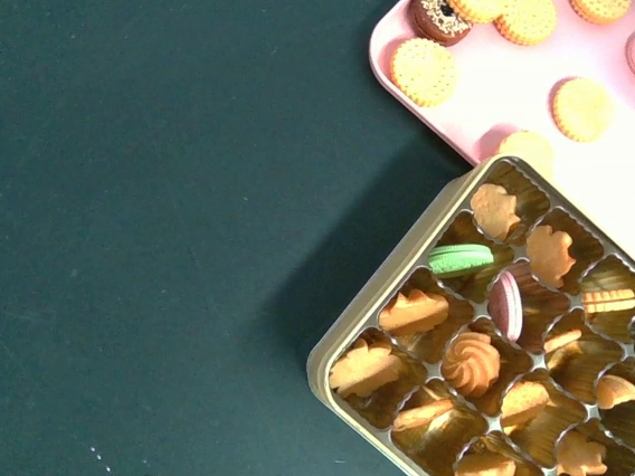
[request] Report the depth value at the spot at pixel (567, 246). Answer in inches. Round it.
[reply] 11 in
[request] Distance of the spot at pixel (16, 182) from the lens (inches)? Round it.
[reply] 11 in
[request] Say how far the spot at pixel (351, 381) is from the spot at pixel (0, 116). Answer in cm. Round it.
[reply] 26 cm
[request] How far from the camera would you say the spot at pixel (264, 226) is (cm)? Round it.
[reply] 31 cm
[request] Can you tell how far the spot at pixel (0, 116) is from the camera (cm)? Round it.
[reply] 29 cm
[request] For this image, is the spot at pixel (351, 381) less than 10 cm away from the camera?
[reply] no
